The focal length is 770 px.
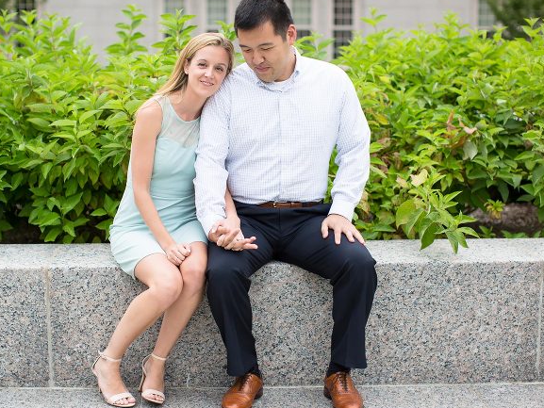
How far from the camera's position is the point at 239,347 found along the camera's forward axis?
11.1 ft

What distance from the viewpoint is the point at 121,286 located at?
11.6 ft

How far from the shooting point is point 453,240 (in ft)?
12.0

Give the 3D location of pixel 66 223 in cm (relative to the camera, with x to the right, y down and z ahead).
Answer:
(-107, 10, 401)

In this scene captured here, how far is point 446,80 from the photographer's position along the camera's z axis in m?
4.87

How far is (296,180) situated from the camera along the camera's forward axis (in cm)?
369

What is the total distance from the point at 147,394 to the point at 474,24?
21.8 m

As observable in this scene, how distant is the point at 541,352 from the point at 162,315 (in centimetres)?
183

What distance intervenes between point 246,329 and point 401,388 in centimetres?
85

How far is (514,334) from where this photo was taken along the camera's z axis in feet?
12.2

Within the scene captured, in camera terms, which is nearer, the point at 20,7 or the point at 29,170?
the point at 29,170

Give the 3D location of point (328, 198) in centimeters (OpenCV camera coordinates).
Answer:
(30, -3, 416)

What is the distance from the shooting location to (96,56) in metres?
4.55

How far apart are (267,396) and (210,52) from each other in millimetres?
1616

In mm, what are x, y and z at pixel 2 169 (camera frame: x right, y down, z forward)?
(-1448, -187, 4109)

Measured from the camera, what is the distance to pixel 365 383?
3735mm

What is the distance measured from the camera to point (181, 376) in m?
3.68

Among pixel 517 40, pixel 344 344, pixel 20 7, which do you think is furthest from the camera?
pixel 20 7

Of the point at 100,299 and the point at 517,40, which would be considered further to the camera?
the point at 517,40

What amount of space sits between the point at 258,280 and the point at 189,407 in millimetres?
652

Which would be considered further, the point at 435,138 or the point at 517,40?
the point at 517,40

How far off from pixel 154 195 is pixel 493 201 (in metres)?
2.04

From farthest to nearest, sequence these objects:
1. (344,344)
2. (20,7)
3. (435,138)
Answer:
(20,7)
(435,138)
(344,344)
